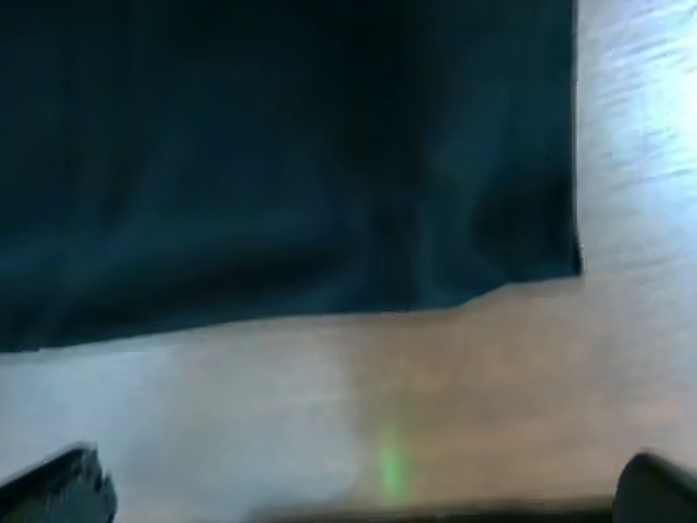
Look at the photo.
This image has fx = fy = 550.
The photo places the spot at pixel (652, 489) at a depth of 8.3 cm.
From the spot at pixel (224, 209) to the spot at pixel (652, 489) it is 11.2 cm.
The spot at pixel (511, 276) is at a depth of 15.5 cm.
